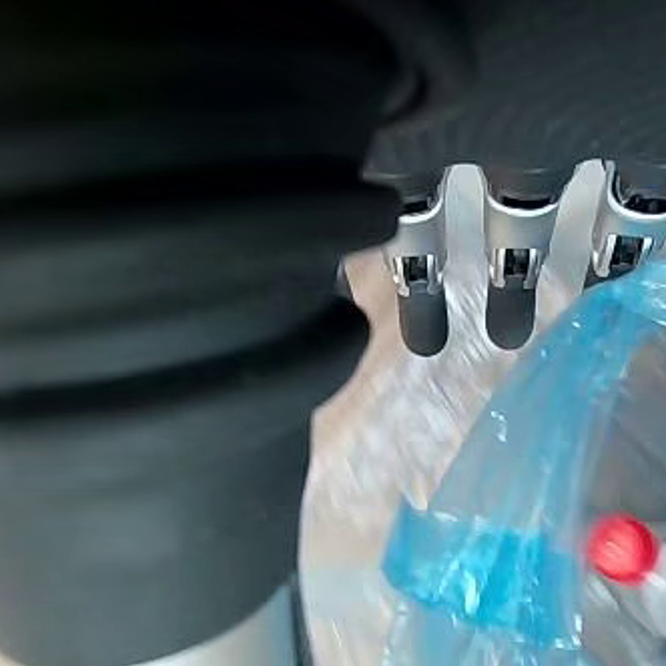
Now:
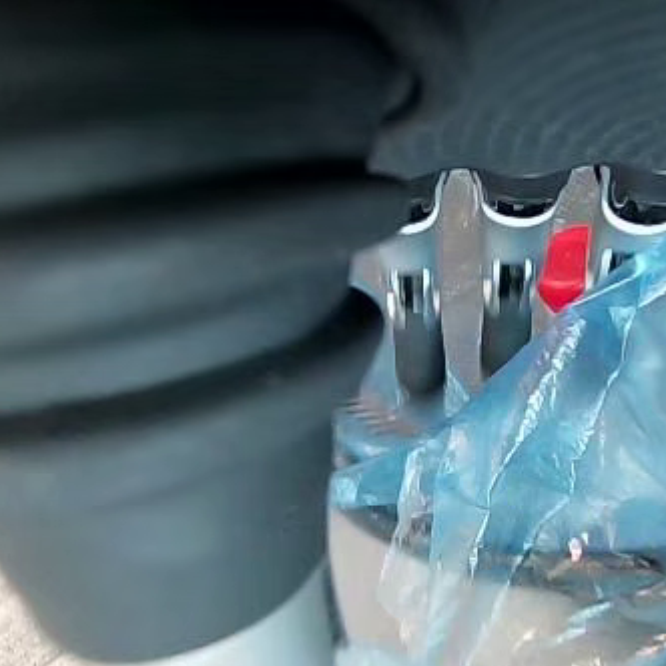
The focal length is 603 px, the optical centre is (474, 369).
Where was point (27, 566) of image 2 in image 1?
on the gripper
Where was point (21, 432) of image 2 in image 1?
on the gripper
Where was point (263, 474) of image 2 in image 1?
on the gripper
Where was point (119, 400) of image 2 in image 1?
on the gripper
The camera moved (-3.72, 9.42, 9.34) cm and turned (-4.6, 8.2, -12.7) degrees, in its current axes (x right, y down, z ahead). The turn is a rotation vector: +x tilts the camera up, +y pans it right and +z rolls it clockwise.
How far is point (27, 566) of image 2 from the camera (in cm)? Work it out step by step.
Match in image 1: it moves with the camera, so can't triangulate
Depth by eye ≈ 5.8 cm
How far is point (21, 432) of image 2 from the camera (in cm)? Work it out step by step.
Match in image 1: it moves with the camera, so can't triangulate
Depth by eye ≈ 5.3 cm
